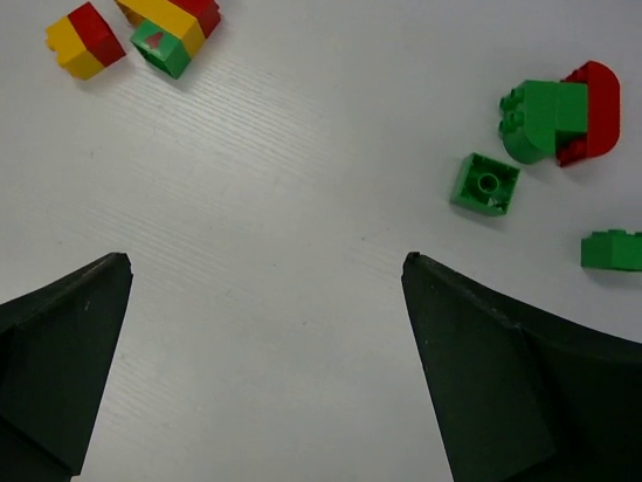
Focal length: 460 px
Would a person facing the camera need to reach to their right to get the green lego at x=487, y=180?
(A) yes
(B) no
B
Which is safer from a crop that removes the top part of the photo, the green lego at x=487, y=180 or the green brick at x=159, y=48?
(A) the green lego
(B) the green brick
A
If a push sent the green lego at x=487, y=180 sliding away from the green brick at x=159, y=48, which direction would it head from the camera's viewpoint, right or left?
(A) left
(B) right
B
Which of the green lego at x=487, y=180 or the green brick at x=159, y=48 would a wiper moving upward from the image's bottom border reach sooner?
(A) the green lego
(B) the green brick
A
